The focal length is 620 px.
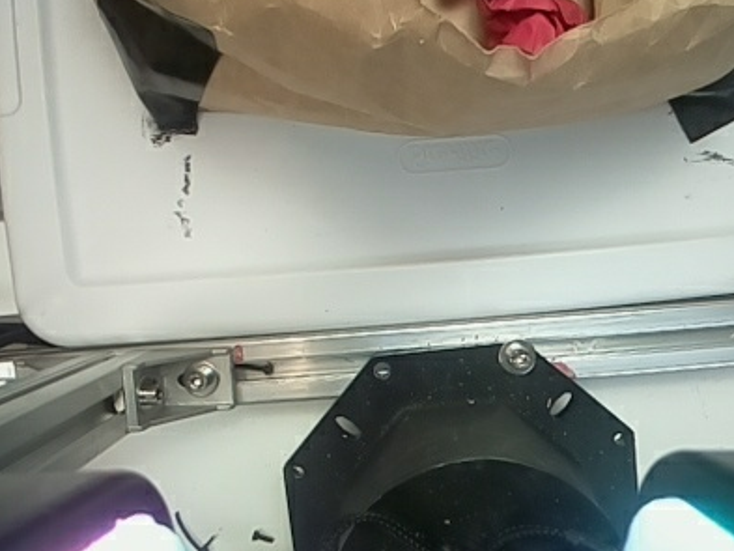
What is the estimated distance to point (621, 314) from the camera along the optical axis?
27.1 cm

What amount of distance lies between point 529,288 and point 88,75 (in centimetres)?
23.2

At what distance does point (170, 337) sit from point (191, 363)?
19mm

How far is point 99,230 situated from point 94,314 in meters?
0.04

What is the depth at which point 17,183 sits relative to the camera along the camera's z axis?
11.46 inches

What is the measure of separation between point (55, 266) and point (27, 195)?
0.04 meters

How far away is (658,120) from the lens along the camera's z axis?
0.909ft

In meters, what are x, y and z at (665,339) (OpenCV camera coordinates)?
(0.134, 0.028, 0.269)

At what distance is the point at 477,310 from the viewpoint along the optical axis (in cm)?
27.6

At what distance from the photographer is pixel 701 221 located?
273mm

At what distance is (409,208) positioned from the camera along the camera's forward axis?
283 mm

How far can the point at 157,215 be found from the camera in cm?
29.0

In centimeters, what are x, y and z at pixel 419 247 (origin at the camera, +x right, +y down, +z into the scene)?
(2.4, -1.3, 28.1)

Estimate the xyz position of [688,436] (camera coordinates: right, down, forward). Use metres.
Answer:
(0.145, 0.072, 0.268)

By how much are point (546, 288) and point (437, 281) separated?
4.9cm

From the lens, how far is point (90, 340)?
28.7 centimetres

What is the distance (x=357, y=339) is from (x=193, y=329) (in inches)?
2.99

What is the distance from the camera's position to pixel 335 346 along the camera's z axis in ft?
0.91
